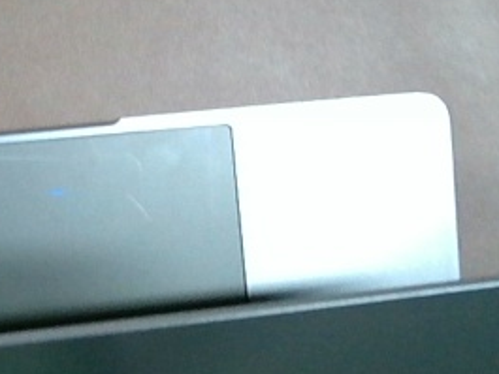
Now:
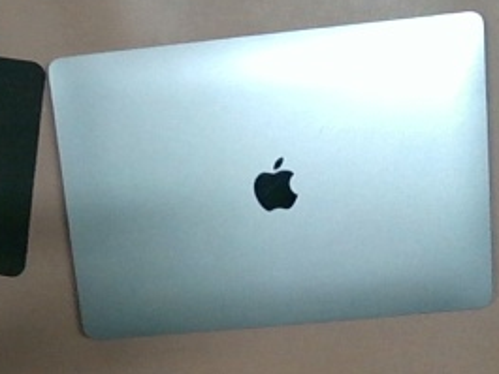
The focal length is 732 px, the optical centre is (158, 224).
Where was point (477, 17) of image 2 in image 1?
[432, 109]
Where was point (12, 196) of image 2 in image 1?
out of view
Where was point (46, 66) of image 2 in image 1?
out of view
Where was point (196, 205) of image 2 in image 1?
out of view
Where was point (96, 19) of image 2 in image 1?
out of view
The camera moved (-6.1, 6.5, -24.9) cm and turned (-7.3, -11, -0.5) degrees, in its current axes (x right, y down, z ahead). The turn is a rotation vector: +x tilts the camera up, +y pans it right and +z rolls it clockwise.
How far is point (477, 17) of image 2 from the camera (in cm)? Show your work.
Same point in image 1: (432, 109)
Lens distortion: small
With the camera's turn undone = (432, 109) rotated by (7.3, 11, 0.5) degrees = (621, -3)
Shift in x = 621 - 477 = 144 px
Pixels from centre = 621 - 158 = 463 px
Depth = (focal length × move right - pixels from centre × move ahead) / shift = (732 × (-6.1) - 463 × (-24.9)) / 144 = (-4465.2 - (-11528.7)) / 144 = 7063.5 / 144 = 49.1 cm
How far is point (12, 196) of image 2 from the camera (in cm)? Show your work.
Same point in image 1: out of view, so can't triangulate
Estimated depth ≈ 54.5 cm
